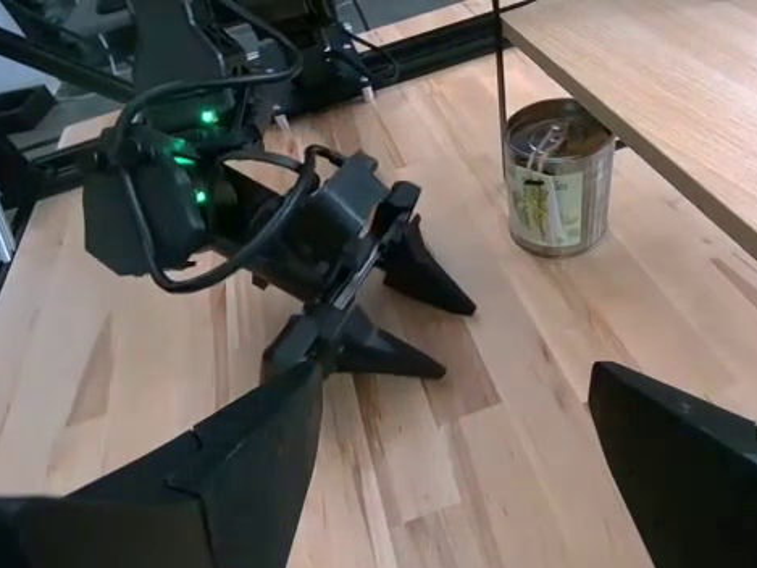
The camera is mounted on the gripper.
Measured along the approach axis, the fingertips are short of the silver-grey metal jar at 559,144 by 269 millimeters.
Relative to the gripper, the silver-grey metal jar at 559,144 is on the right.
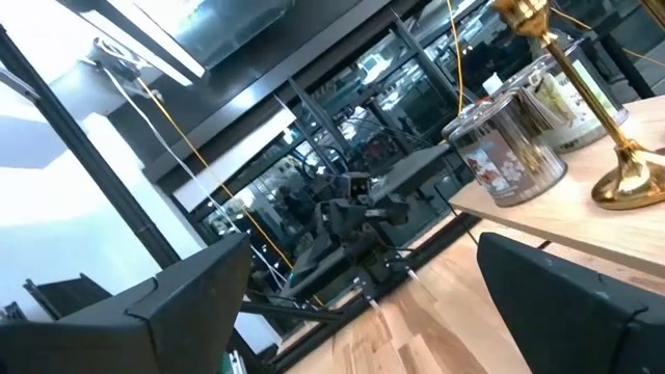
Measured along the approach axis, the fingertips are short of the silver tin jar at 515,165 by 213 millimeters.
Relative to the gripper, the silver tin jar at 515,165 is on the right.
